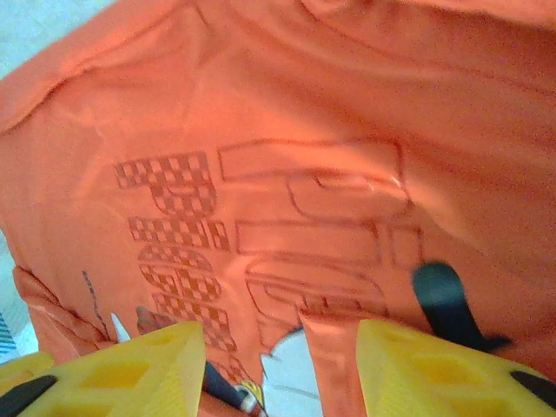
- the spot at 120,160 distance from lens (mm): 193
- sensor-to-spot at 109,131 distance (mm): 190
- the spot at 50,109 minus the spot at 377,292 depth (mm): 97
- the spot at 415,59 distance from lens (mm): 91
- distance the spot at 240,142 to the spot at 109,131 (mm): 96
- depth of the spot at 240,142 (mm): 137
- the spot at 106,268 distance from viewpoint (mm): 250
